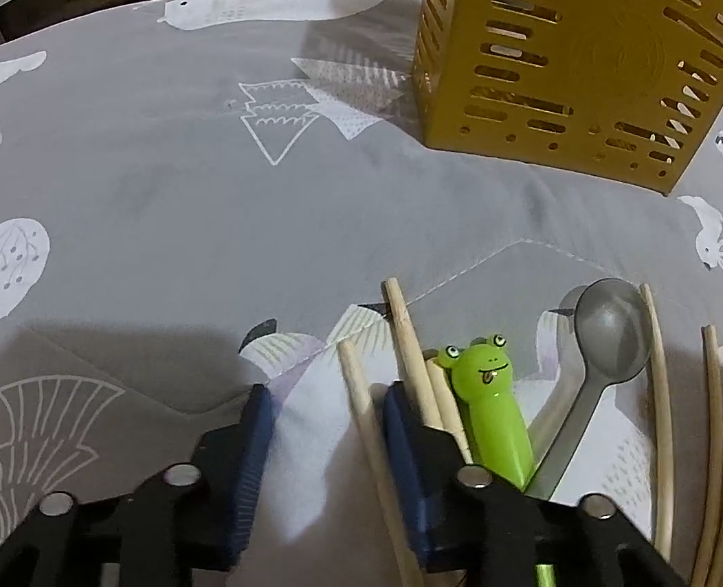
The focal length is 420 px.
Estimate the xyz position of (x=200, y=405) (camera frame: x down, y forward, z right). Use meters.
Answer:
(0.033, 0.117, -0.048)

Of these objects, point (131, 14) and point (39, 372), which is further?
point (131, 14)

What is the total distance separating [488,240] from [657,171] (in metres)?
0.121

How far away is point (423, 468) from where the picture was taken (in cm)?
8.2

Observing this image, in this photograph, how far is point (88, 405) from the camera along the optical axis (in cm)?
11.1

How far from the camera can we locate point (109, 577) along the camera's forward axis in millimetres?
81

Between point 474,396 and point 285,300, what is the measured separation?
67 mm

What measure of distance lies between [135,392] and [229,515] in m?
0.069

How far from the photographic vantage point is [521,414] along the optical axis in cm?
11.5

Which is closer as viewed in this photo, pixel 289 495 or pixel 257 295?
pixel 289 495

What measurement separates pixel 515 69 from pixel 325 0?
0.179 m

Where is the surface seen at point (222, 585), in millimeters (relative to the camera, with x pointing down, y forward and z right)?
(79, 90, -36)

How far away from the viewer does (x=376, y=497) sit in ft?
0.354

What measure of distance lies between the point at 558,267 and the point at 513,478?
0.085 meters

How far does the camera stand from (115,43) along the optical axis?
8.70 inches

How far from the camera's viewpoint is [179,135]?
17.3cm

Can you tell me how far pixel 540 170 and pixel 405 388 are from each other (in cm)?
12.5

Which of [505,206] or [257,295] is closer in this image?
[257,295]

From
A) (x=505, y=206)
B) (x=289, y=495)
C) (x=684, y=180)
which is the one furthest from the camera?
(x=684, y=180)

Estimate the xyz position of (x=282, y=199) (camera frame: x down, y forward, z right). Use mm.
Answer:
(-36, 158, -30)

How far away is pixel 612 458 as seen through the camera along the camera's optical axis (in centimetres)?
11.6

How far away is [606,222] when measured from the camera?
170 mm

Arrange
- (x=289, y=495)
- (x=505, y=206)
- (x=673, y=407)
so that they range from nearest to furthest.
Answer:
(x=289, y=495)
(x=673, y=407)
(x=505, y=206)
